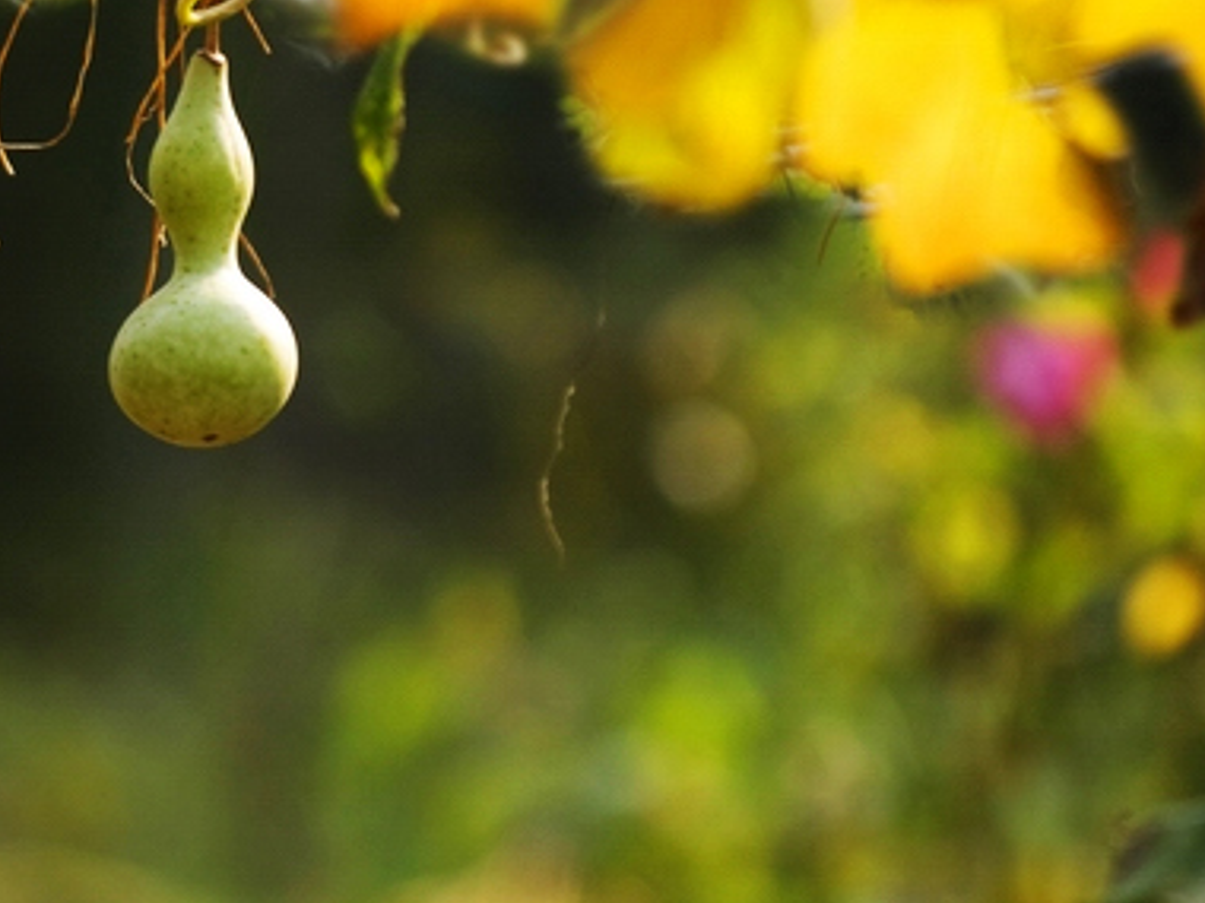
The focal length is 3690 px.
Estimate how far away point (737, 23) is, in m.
0.90
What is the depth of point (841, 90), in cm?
90.8
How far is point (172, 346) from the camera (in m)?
1.11
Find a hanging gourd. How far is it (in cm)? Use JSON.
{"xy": [207, 293], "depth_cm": 112.6}
